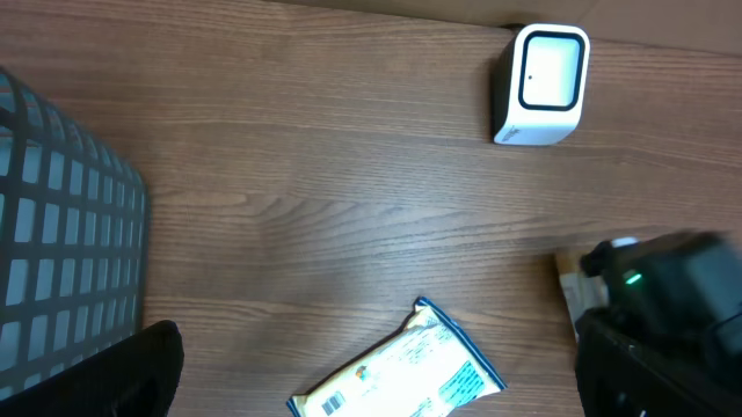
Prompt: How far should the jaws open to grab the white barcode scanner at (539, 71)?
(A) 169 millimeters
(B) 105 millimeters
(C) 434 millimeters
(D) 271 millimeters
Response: (B)

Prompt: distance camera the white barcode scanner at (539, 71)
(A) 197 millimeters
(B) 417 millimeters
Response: (B)

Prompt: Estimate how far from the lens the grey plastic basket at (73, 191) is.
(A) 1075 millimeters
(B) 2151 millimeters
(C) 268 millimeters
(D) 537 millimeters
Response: (C)

